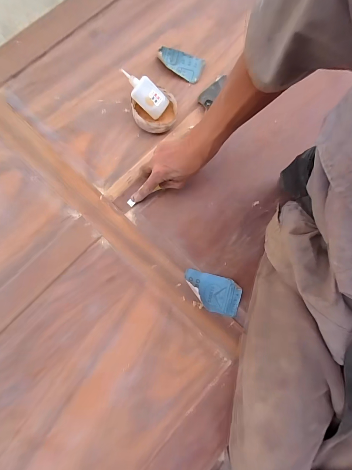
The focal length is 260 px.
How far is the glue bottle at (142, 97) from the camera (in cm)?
53.3
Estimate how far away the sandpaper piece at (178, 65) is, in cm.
58.7
